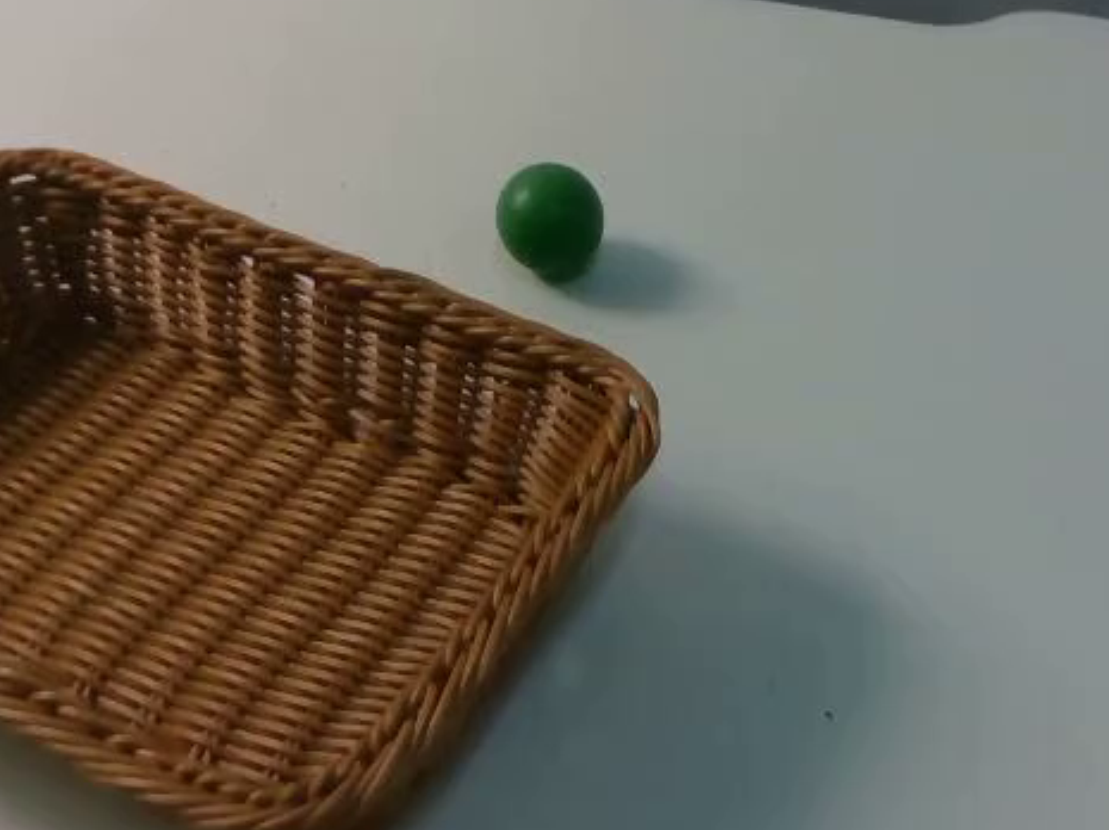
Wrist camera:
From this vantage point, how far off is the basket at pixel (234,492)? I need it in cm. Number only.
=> 50.8
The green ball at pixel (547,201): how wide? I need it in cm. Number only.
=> 4.2
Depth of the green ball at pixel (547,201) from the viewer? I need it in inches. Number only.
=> 22.4
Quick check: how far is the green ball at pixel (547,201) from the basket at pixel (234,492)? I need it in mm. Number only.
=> 168
